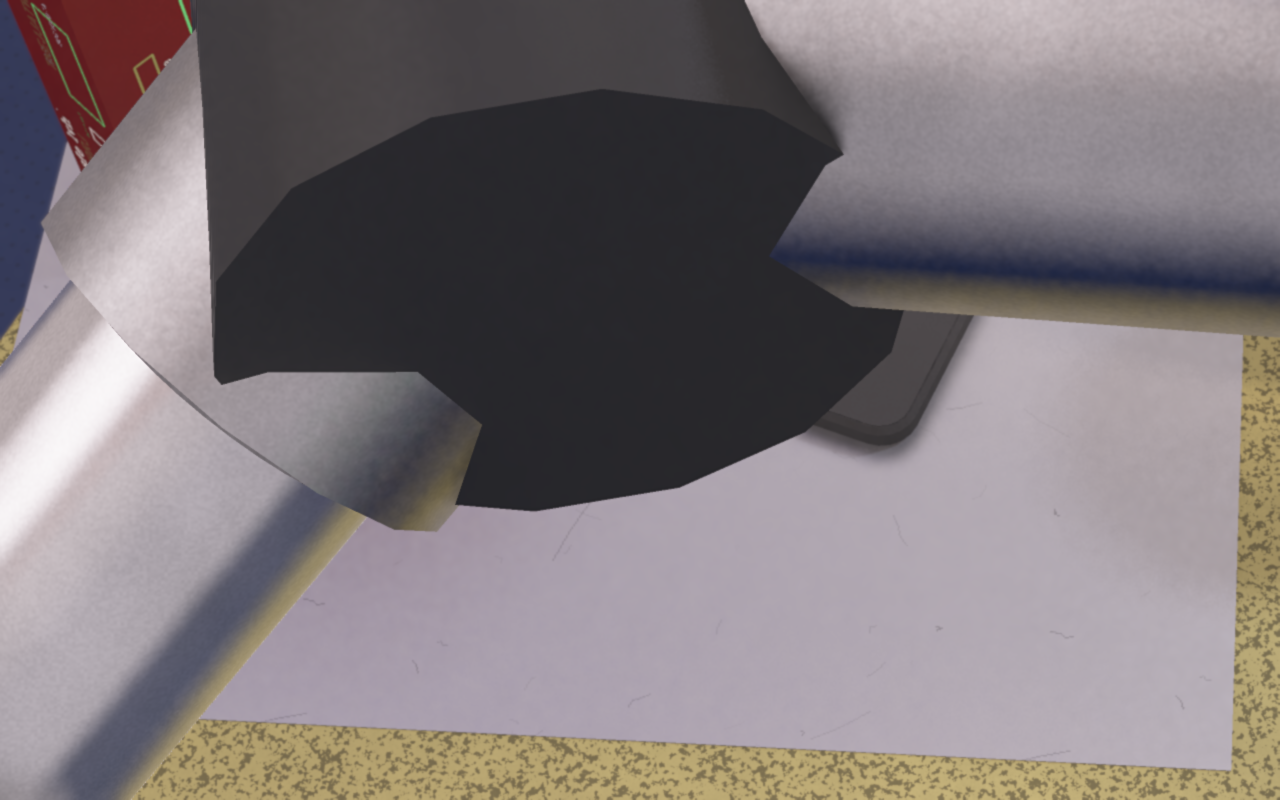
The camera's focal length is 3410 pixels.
depth at the surface at (651, 416): 521 mm.
the surface at (300, 35) distance from lens: 476 mm.
distant one of the surface at (301, 611), the surface at (218, 516): The surface at (301, 611).
sensor-to-surface at (198, 666) distance: 530 mm.
